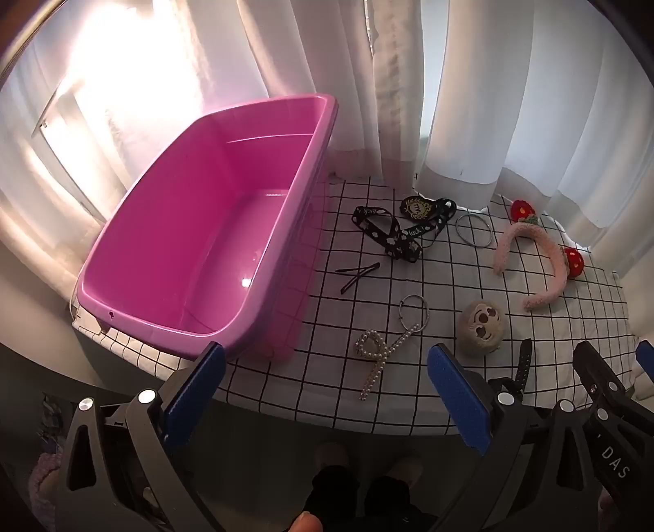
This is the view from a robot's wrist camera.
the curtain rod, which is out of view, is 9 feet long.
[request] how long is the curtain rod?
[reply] 9 feet
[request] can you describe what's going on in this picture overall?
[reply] a wrist or gripper camera looks down at a small table covered with a white cloth with a dark grid pattern, in front of pale curtains. a plastic tub sits on the left, and hair accessories and other small items are spread out on the right. dark gripper parts with blue pads show along the bottom.
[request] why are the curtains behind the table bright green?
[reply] they aren't green, the curtains are white.
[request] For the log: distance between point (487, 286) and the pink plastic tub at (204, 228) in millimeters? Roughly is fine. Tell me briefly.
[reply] Somewhere around 467 millimetres.
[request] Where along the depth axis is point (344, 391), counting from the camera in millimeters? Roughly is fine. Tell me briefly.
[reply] About 279 millimetres from the camera.
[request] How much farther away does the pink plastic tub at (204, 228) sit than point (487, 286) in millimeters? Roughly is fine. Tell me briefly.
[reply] Roughly 70 millimetres farther from the camera.
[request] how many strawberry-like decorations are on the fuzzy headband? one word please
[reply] two
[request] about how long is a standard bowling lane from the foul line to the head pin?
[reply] it's about 60 feet, or roughly 18.3 meters.
